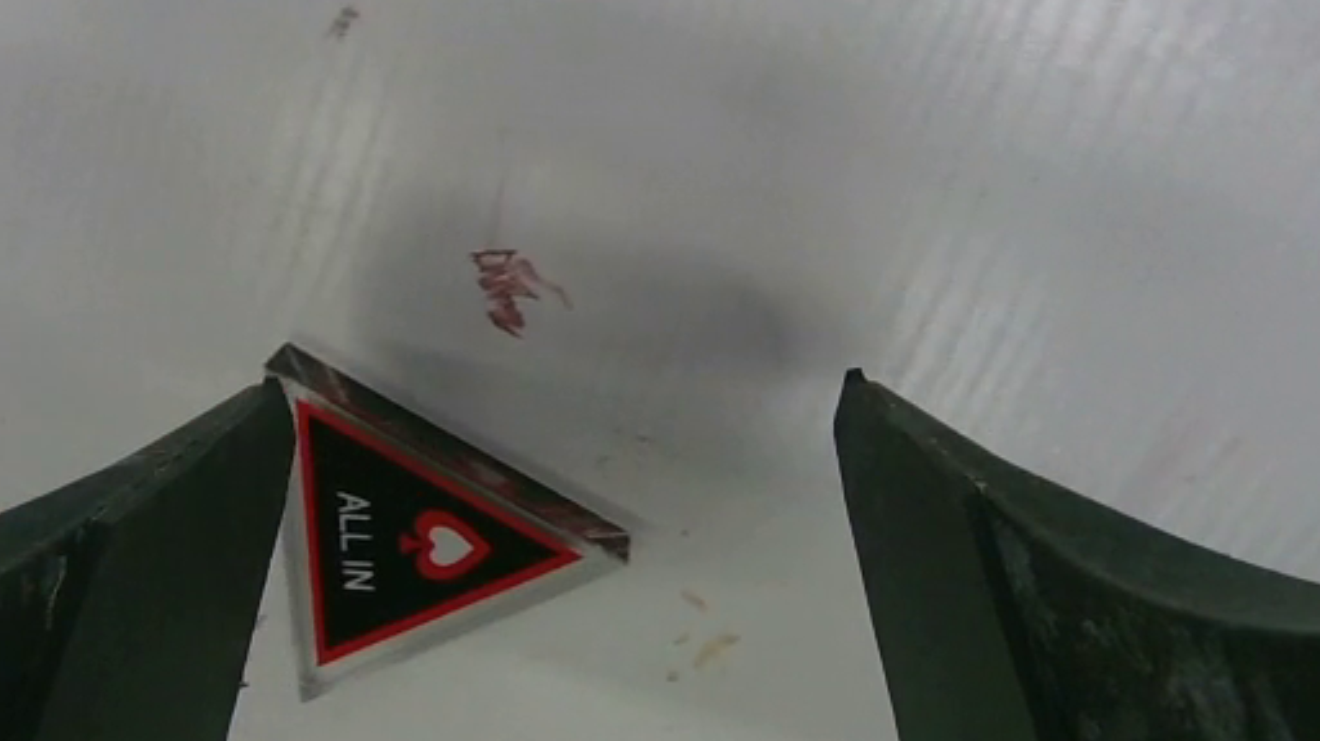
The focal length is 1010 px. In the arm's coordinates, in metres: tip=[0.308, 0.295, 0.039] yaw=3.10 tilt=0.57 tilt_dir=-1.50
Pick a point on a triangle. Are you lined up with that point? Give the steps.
Triangle: pixel (410, 546)
Spot straight below the gripper: (577, 352)
Error right in the picture ≈ -0.030 m
Error up in the picture ≈ -0.036 m
Picture right, in the arm's axes = (cos(yaw), sin(yaw)) = (cos(3.10), sin(3.10)) = (-0.999, 0.042)
Picture up, in the arm's axes = (-sin(yaw), cos(yaw)) = (-0.042, -0.999)
Move = error right × picture right + error up × picture up = -0.030 × (-0.999, 0.042) + (-0.036) × (-0.042, -0.999) = (0.031, 0.035) m
Target = tip + move = (0.308, 0.295) + (0.031, 0.035) = (0.339, 0.330) m
Length of the move = √(0.031² + 0.035²) = 0.047 m
Lined up (within 0.02 m)? 0.047 ≥ 0.02, so no
